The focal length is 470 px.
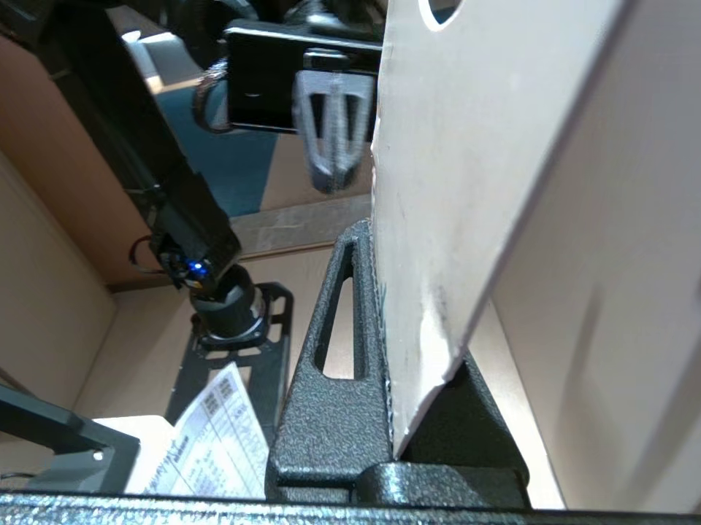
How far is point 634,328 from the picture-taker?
0.505 m

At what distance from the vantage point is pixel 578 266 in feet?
2.053

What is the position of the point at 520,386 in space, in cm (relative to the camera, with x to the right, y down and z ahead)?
(37.6, 27.5, 106.3)

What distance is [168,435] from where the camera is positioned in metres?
0.334

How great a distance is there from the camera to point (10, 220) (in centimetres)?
105.3

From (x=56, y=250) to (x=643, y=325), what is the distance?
4.137 ft

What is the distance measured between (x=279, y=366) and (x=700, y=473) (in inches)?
17.43

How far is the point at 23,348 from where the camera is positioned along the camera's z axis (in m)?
1.034

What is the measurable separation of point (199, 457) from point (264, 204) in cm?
122.6

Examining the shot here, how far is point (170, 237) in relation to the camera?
525 millimetres

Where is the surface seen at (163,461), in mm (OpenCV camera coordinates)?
(-129, 138, 317)

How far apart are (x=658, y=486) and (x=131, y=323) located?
4.117ft

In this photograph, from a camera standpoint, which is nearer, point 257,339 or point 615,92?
point 615,92

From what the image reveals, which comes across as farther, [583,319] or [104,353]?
[104,353]

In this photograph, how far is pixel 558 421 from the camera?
0.883 m

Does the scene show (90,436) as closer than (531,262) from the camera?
Yes

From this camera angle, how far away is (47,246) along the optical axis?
114.8cm

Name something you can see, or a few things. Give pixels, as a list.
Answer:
- sign [444,189]
